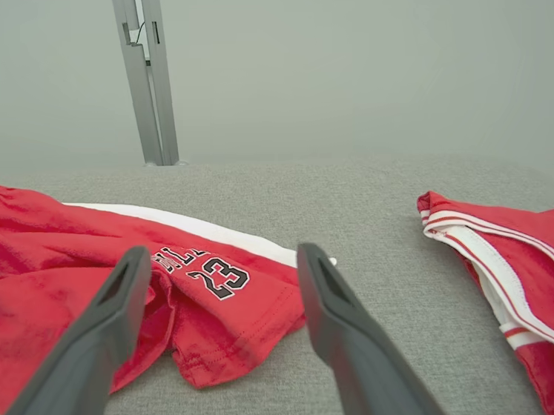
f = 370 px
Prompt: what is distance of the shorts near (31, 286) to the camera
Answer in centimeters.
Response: 19.9

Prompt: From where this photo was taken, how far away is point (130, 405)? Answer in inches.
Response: 7.3

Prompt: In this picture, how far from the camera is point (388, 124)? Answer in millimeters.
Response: 761

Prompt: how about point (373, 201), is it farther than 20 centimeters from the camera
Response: yep

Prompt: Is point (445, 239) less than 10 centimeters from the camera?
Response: nope

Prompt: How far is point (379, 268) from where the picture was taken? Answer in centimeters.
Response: 29.6

